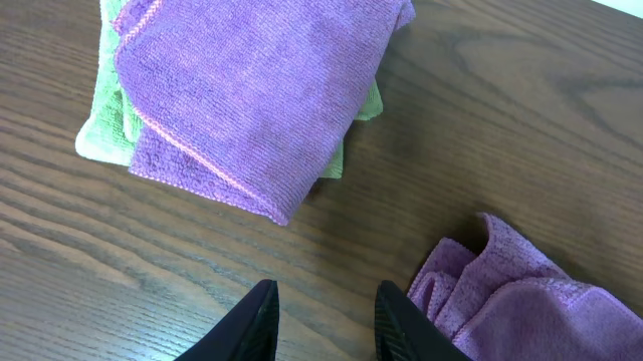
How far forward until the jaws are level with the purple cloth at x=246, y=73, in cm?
10.5 centimetres.

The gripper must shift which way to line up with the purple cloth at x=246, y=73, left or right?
Left.

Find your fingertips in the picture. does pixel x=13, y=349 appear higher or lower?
Lower.

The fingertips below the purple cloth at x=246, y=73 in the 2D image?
Yes.

